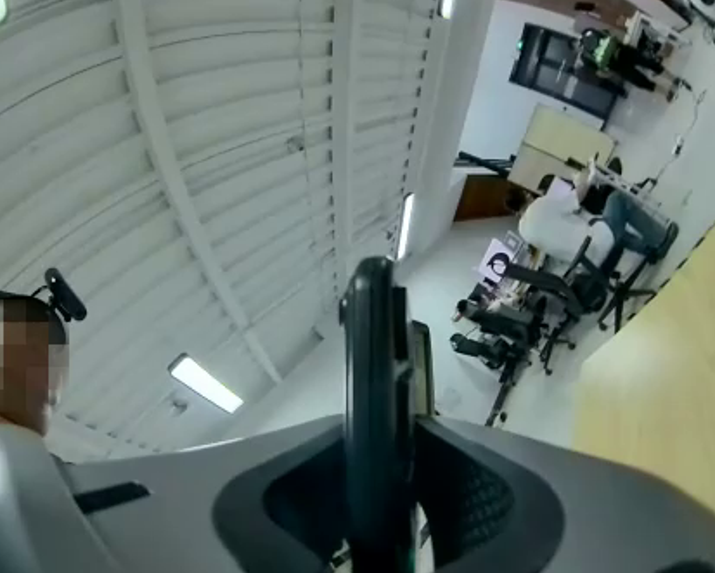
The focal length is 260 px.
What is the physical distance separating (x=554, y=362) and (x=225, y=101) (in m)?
3.675

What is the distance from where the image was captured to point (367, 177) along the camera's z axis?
3.138 m

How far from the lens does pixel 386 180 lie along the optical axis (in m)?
3.507

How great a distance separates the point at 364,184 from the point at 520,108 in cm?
659.7

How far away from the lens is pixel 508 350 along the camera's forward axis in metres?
3.265

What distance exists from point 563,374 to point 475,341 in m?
1.462

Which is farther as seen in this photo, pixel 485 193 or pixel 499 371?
pixel 485 193

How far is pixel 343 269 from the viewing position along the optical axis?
3638 mm

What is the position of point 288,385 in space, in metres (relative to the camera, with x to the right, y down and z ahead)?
(-0.984, 1.365, 3.497)

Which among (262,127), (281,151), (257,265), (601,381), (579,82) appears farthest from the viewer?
(579,82)

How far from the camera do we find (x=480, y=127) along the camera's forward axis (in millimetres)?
6596

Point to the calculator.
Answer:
[374,378]

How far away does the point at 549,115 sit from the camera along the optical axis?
3.737 m

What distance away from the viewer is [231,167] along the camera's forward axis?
1.767m

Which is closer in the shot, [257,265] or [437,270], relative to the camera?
[257,265]

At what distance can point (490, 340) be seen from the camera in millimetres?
3334

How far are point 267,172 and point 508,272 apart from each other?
2060 millimetres

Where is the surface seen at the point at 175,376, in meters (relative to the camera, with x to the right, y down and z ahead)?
(-1.375, 0.658, 1.732)
